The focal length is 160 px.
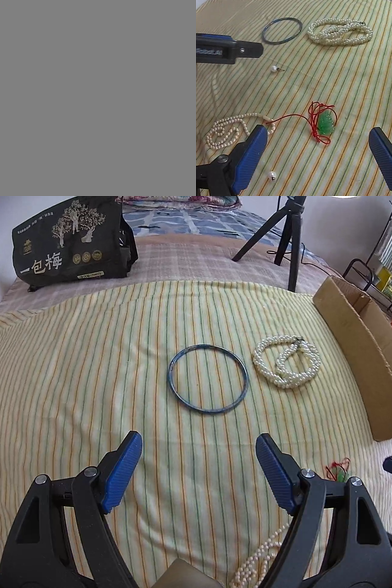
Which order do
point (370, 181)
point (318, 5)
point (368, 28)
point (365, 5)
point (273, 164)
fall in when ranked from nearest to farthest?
point (370, 181) → point (273, 164) → point (368, 28) → point (365, 5) → point (318, 5)

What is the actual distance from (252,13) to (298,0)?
10.4 centimetres

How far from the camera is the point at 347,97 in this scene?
0.547 feet

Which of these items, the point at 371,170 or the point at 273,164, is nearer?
the point at 371,170

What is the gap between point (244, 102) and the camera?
0.649ft

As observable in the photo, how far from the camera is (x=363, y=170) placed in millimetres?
128

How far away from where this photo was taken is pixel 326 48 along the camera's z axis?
206mm

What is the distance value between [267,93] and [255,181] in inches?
4.07

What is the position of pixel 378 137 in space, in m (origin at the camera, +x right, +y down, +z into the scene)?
(0.048, 0.024, 0.081)

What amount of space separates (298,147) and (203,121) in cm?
14.3

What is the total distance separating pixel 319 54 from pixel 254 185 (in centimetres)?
17.6

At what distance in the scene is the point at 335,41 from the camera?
0.667 ft

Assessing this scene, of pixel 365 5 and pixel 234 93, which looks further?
pixel 365 5

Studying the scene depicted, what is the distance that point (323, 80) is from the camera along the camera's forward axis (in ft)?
0.605

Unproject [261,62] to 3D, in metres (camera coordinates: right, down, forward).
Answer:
(-0.048, -0.049, 0.222)

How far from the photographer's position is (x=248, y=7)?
324 millimetres

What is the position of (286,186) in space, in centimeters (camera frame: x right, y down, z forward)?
(-1.0, 8.6, 14.0)

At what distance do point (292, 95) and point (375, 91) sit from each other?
0.094m

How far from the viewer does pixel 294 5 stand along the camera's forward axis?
28.2 cm

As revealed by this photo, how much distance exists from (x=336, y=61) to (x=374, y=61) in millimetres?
50

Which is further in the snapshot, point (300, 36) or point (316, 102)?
point (300, 36)

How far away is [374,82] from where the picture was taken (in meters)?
0.166

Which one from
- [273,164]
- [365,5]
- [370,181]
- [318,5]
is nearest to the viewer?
[370,181]
